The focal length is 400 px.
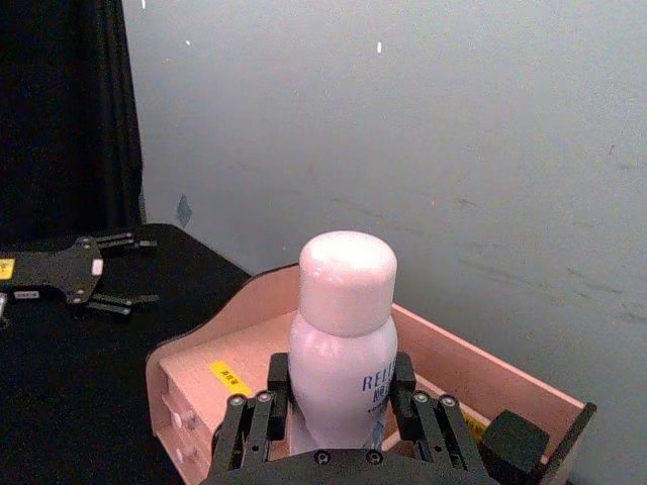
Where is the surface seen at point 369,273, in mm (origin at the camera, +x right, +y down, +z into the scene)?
(15, 9, 122)

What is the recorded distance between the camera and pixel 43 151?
829 mm

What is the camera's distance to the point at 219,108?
673mm

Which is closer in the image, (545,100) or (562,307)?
(545,100)

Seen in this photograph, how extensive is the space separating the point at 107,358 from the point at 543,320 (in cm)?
46.7

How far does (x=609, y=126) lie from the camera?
296 millimetres

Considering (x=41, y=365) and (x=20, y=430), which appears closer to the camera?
(x=20, y=430)

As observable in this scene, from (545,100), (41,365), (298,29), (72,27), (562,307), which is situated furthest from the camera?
(72,27)

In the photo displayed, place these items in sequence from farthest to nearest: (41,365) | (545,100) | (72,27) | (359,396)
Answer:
(72,27) > (41,365) > (545,100) > (359,396)

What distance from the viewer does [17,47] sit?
76.4 centimetres

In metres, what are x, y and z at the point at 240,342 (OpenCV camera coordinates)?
(-0.076, 0.094, 0.376)

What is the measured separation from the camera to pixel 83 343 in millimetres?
482

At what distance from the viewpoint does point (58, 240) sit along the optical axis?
78.2cm

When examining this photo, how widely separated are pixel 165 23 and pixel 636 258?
818mm

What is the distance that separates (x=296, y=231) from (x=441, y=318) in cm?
24.8

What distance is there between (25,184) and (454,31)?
2.838ft

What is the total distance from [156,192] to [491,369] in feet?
2.802

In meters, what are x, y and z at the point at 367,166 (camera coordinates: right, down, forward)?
(0.055, -0.091, 0.471)

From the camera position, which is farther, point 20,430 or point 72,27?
point 72,27

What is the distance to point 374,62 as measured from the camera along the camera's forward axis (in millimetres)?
433

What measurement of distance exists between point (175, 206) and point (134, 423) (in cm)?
58.4

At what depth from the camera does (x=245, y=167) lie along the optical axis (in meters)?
0.654

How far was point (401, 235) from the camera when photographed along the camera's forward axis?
455mm
